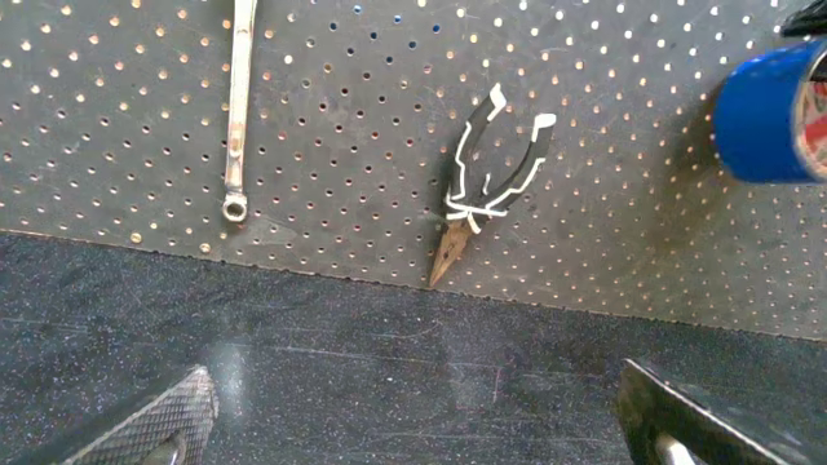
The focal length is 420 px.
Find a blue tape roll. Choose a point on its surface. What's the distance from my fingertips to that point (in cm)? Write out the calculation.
Where the fingertips would meet: pixel (405, 388), depth ≈ 9.6 cm
Blue tape roll: pixel (756, 118), depth ≈ 29.7 cm
Ahead = object depth - fingertip depth = 29.7 - 9.6 = 20.1 cm
Right of the fingertips ≈ 25.2 cm
Down from the fingertips ≈ -11.8 cm
Total distance = √(ahead² + right² + down²) = √(20.1² + 25.2² + (-11.8)²) = 34.3 cm
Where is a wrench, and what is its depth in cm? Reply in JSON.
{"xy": [234, 208], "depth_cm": 33.4}
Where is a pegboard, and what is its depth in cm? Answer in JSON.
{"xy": [636, 237], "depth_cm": 37.6}
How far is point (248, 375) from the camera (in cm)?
26.4
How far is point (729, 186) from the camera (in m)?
0.365
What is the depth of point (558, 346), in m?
0.352
